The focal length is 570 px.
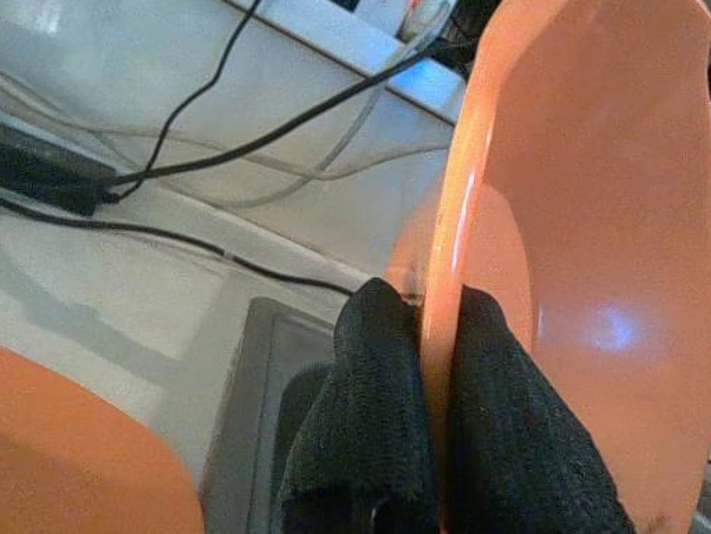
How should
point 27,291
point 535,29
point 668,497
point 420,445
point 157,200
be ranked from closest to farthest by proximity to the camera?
point 420,445, point 535,29, point 668,497, point 27,291, point 157,200

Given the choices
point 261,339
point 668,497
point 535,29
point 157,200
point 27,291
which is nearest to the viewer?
point 535,29

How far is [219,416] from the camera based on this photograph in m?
0.31

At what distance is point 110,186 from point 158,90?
0.296 ft

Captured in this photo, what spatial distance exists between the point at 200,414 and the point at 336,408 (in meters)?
0.26

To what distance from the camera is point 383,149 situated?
493 millimetres

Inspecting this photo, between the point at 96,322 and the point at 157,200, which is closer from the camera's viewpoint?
the point at 96,322

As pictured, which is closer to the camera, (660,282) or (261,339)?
(660,282)

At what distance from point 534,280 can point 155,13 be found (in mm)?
390

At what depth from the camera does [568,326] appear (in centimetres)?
21.3

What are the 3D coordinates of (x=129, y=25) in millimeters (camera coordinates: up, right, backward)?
(192, -180, -451)

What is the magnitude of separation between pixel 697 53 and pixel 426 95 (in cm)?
32.1

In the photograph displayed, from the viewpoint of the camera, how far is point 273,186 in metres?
0.50

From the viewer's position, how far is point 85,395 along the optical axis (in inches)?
9.79

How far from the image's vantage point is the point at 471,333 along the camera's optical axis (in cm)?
7.4

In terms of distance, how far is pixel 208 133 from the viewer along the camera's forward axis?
480 millimetres

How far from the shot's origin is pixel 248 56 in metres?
0.46

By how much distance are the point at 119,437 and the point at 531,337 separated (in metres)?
0.17

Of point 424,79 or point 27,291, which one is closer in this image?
point 27,291

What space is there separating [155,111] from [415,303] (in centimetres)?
44.2

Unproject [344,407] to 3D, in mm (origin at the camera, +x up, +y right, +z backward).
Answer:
(-16, -1, -64)

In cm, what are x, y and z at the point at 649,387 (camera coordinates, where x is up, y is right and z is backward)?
(-4.7, 11.4, -21.3)

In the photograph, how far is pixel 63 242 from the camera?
0.40 metres
